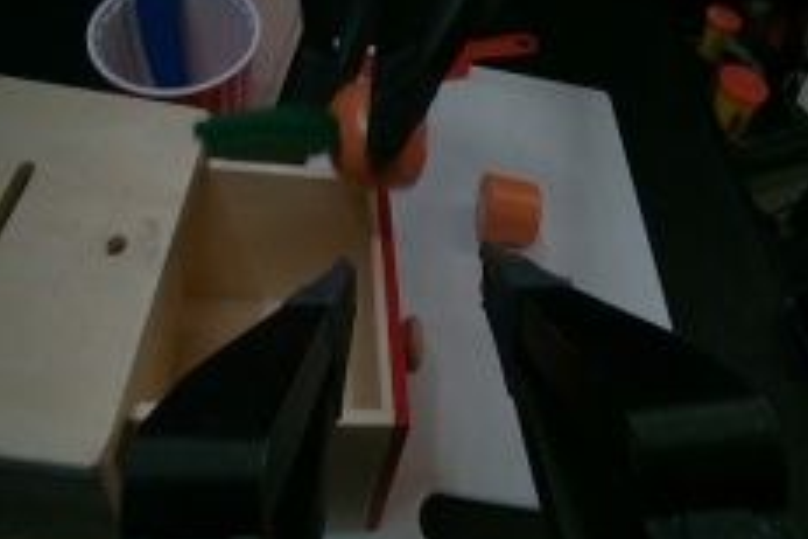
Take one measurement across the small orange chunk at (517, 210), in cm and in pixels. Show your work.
Physical span ≈ 3.6 cm
Endpoints: (480, 210), (540, 210)
Span in the image = 540 - 480 = 60 px
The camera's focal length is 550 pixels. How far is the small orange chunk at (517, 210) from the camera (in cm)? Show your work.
Distance from the camera = focal length * physical span / span in the image = 550 * 3.6 / 60 = 33.0 cm
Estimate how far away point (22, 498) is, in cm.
19.3
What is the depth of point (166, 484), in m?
0.070
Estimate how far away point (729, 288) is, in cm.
35.5
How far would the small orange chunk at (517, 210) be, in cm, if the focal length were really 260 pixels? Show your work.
Distance from the camera = focal length * physical span / span in the image = 260 * 3.6 / 60 = 15.6 cm
